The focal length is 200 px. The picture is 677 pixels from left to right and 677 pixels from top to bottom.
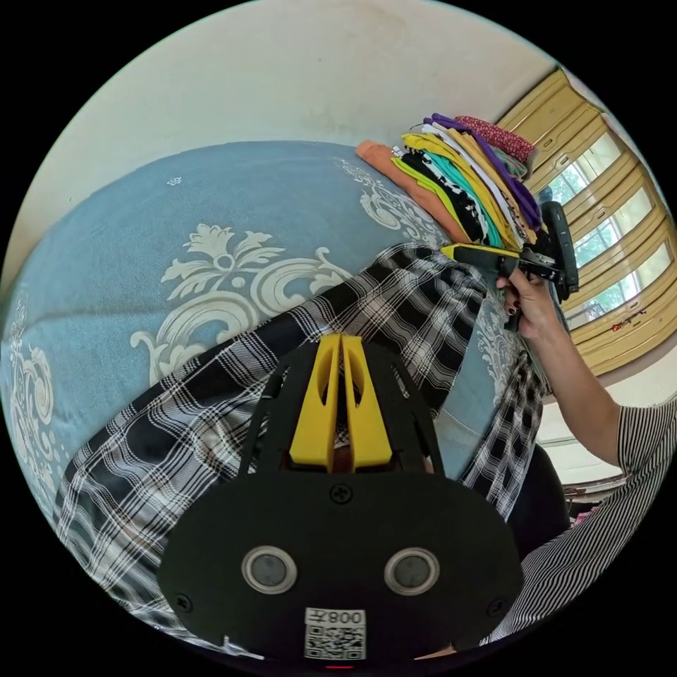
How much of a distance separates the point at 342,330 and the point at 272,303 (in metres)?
0.08

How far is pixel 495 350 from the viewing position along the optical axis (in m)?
0.37

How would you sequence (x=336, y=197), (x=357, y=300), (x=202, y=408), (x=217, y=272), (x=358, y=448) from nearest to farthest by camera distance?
(x=358, y=448), (x=202, y=408), (x=217, y=272), (x=357, y=300), (x=336, y=197)

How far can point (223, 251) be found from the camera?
200 millimetres

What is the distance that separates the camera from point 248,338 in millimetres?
181

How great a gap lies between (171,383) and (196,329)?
0.06 metres

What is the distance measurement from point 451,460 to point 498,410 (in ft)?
0.58

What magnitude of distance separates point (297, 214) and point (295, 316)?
187 mm

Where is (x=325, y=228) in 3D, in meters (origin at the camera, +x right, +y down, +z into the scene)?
(-0.023, -0.179, 0.277)

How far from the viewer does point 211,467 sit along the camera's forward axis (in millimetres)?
133

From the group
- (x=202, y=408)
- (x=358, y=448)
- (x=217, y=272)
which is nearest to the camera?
(x=358, y=448)

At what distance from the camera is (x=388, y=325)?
10.14 inches

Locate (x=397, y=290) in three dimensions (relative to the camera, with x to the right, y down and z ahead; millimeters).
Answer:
(86, -82, 286)

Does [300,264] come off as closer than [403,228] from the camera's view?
Yes

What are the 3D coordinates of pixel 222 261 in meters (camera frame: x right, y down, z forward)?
(-0.138, -0.096, 0.196)

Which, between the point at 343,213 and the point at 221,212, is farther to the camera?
the point at 343,213

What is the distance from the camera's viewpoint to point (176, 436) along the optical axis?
0.13m

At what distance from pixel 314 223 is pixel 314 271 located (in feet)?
0.32

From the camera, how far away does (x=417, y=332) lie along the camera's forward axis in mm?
274

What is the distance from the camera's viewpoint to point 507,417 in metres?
0.30

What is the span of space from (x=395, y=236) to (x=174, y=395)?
1.386 ft

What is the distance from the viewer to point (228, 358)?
6.72 inches

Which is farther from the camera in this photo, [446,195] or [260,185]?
[446,195]
